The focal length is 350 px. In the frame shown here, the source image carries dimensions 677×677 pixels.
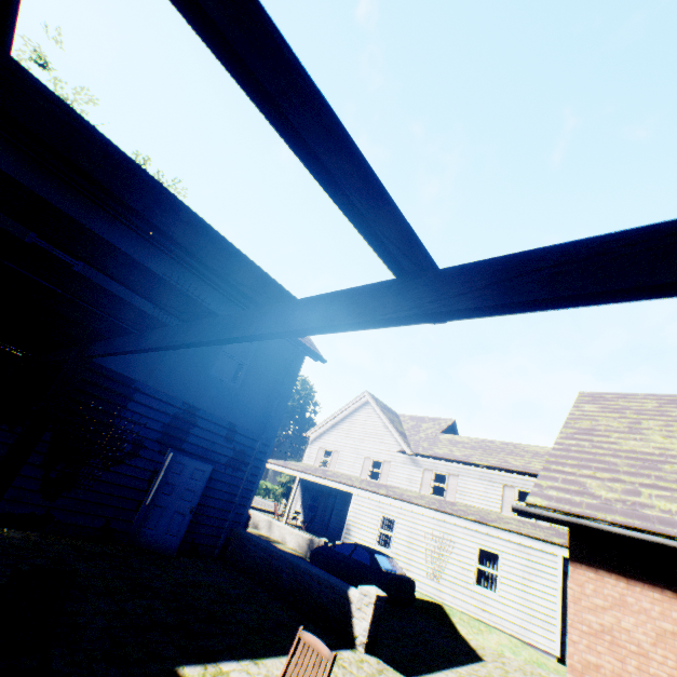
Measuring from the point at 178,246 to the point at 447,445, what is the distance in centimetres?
2571

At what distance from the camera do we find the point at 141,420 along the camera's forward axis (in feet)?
28.2

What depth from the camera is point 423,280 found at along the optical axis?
1.08m

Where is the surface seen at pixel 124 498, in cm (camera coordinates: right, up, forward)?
(-510, -381, 818)

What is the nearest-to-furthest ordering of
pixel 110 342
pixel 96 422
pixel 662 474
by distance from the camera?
pixel 110 342
pixel 662 474
pixel 96 422

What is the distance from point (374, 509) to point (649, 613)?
15.1m

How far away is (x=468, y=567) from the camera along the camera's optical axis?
14.8 m

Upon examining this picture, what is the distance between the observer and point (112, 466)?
26.4 ft

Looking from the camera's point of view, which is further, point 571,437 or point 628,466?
point 571,437

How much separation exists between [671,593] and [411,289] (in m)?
6.74

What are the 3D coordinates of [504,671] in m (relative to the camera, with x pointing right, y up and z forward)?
(4.71, -9.42, 9.78)

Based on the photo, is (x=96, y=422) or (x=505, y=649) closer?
(x=96, y=422)

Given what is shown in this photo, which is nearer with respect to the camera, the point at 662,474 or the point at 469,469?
the point at 662,474

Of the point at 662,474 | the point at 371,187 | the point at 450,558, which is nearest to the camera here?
the point at 371,187

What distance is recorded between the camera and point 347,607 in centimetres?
718

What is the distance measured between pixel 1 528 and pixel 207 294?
6.64 m

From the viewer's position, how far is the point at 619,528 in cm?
506

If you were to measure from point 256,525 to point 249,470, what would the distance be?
513 inches

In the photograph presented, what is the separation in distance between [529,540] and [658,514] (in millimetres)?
10644

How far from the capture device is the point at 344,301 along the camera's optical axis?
1278 millimetres

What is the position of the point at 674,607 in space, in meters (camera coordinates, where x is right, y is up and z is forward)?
(4.53, -3.63, 4.68)

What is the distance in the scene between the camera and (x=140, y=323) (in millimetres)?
2721

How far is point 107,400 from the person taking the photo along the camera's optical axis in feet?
26.4
